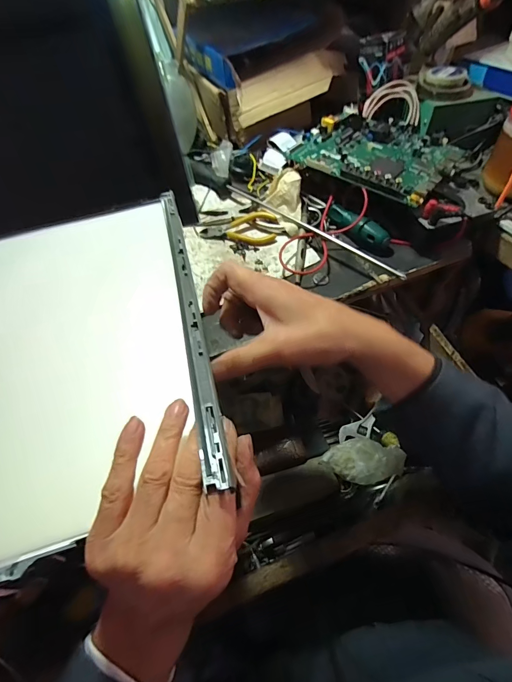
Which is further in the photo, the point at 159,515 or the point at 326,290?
the point at 326,290

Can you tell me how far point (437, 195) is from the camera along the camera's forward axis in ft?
1.472

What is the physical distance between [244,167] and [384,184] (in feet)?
0.755

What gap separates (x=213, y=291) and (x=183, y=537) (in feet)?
0.636

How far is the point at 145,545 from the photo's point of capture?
196 millimetres

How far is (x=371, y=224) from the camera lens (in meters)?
0.455

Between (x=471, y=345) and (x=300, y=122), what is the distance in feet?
1.826

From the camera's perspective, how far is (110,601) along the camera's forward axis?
232 mm

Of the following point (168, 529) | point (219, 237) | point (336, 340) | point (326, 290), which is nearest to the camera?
point (168, 529)

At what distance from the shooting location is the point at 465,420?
0.957ft

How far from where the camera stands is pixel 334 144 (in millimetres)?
503

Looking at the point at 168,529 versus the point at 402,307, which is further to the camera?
the point at 402,307

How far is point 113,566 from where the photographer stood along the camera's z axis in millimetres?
192

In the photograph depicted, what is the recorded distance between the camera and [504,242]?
461 mm

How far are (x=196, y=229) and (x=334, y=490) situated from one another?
39.8cm

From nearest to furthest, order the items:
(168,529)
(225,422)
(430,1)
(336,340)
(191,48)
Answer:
(168,529), (225,422), (336,340), (430,1), (191,48)

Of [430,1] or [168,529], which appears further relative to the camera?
[430,1]

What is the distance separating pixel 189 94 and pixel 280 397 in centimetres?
49.9

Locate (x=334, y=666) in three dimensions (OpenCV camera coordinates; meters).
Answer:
(0.065, 0.271, 0.297)

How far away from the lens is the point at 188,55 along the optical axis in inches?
24.72

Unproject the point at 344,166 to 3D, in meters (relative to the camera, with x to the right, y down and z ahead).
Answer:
(0.114, -0.224, 0.459)

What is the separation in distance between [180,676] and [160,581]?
14.94 inches

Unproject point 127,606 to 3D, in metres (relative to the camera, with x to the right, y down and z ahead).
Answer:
(-0.083, 0.172, 0.232)
